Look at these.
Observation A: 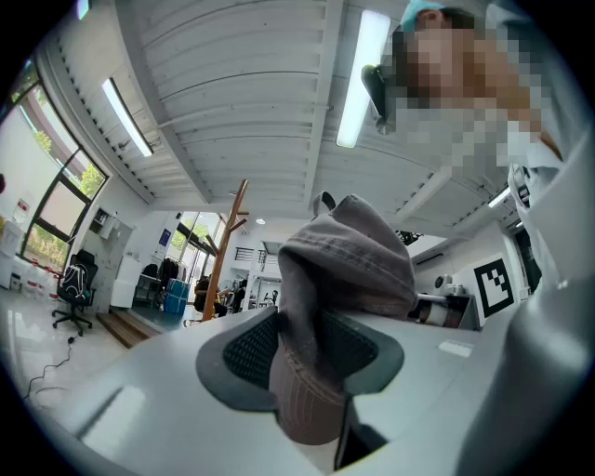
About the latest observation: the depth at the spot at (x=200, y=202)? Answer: Roughly 2.49 m.
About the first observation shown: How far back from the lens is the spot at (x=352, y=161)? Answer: Roughly 1.73 m.
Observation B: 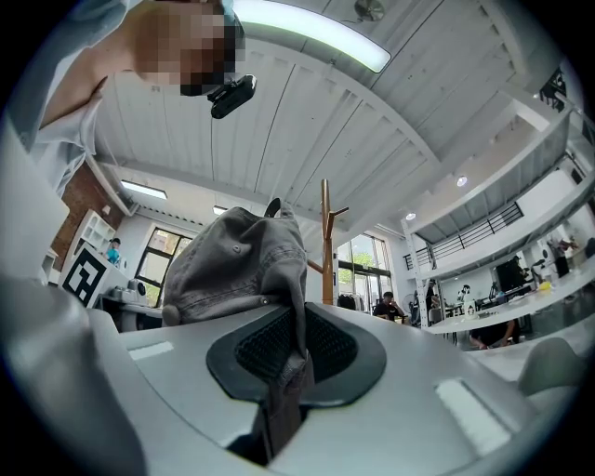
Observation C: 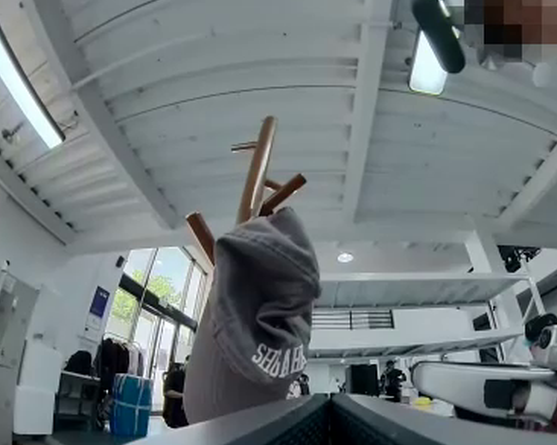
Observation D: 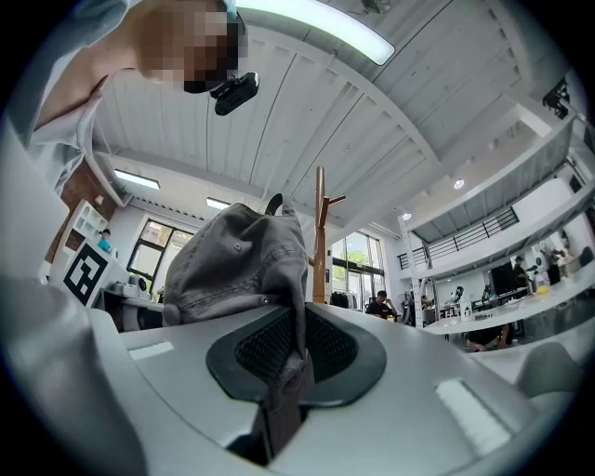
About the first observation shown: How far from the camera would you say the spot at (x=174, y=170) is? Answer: Roughly 1.92 m.
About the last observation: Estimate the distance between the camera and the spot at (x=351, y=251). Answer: Roughly 5.74 m.
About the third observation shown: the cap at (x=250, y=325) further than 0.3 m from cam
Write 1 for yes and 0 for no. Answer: 0
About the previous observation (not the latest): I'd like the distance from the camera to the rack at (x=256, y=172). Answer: Roughly 0.41 m.
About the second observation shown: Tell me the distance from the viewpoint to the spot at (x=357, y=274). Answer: Roughly 5.36 m.
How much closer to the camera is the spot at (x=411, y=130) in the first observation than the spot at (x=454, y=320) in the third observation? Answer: 2.48 m.
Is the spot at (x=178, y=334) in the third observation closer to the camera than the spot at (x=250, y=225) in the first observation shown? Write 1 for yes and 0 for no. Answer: 1
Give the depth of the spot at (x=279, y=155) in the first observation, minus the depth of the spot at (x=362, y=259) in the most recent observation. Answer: -4.20 m.
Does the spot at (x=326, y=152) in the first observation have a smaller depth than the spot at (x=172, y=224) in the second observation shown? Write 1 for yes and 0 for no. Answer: 1
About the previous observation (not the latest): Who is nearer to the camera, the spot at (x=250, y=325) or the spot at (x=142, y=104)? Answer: The spot at (x=250, y=325).
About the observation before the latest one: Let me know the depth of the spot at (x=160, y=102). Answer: Roughly 1.69 m.
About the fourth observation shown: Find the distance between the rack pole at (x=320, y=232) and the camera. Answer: Roughly 0.40 m.
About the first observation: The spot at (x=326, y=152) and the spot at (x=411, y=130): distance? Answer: Roughly 1.10 m.
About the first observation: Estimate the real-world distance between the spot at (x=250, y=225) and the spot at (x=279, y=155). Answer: Roughly 6.14 m.
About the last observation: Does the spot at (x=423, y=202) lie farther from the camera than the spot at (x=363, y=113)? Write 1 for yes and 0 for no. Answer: 1
